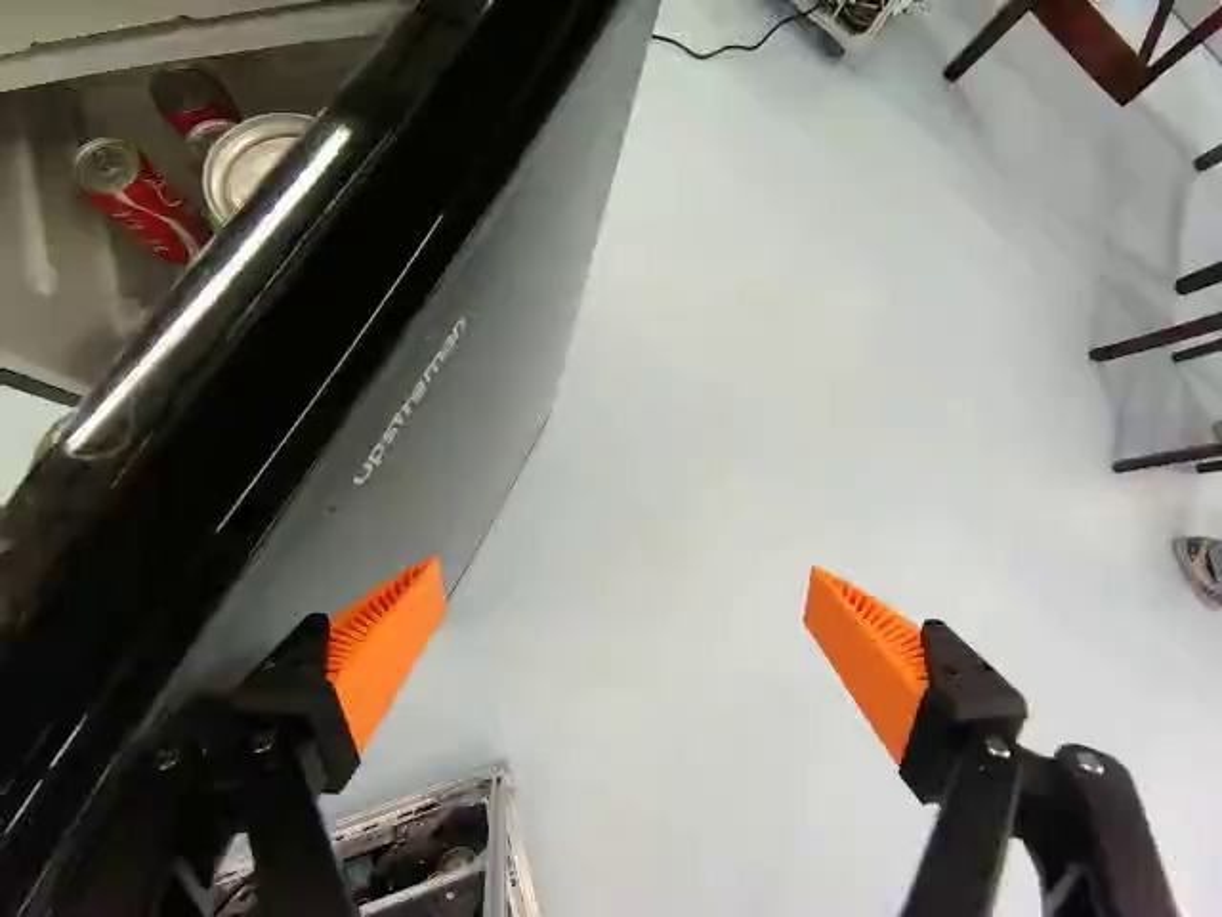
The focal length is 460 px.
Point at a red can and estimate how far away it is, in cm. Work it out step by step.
Pixel: (146, 201)
Opposite edges: (116, 220), (164, 177)
Apparent span = sqrt((164 - 116)**2 + (220 - 177)**2) = 64 px
Real span ~ 5.5 cm
Distance = focal length * real span / apparent span = 460 * 5.5 / 64 = 39.5 cm
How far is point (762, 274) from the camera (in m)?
1.108
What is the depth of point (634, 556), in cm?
91.6
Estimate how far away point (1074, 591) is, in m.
1.210
